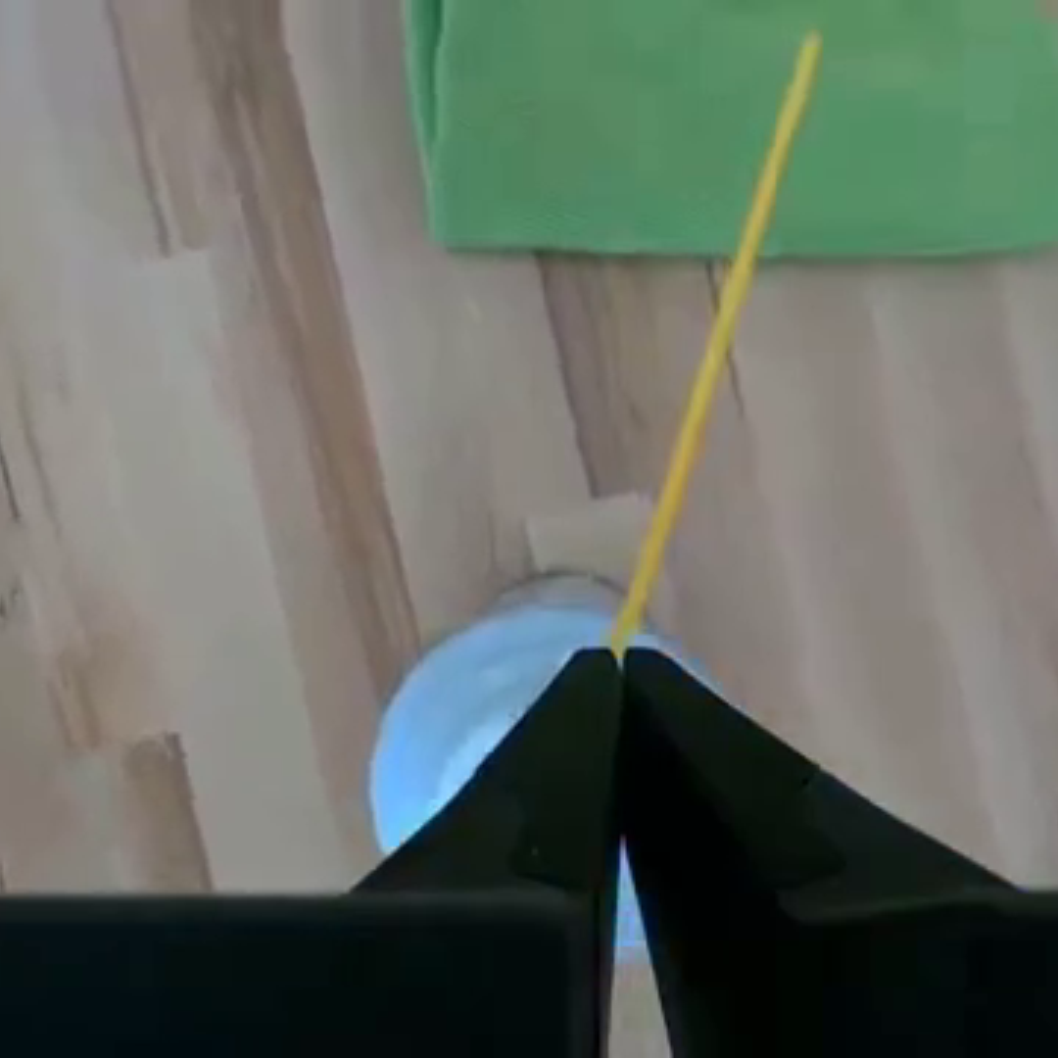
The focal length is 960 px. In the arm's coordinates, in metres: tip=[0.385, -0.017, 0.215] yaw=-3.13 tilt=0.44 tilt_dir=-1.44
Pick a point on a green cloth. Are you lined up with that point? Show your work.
Green cloth: at (595, 101)
Spot straight below the gripper: (601, 637)
Offset right in the image ≈ -0.003 m
Offset up in the image ≈ 0.175 m
Image right, in the arm's axes = (cos(yaw), sin(yaw)) = (cos(-3.13), sin(-3.13)) = (-1.000, -0.012)
Image up, in the arm's axes = (-sin(yaw), cos(yaw)) = (0.012, -1.000)
Move = offset right × image right + offset up × image up = -0.003 × (-1.000, -0.012) + 0.175 × (0.012, -1.000) = (0.005, -0.175) m
New position = tip + move = (0.385, -0.017) + (0.005, -0.175) = (0.390, -0.192) m
Distance to move = √(0.005² + (-0.175)²) = 0.175 m
Lined up (within 0.02 m)? 0.175 ≥ 0.02, so no
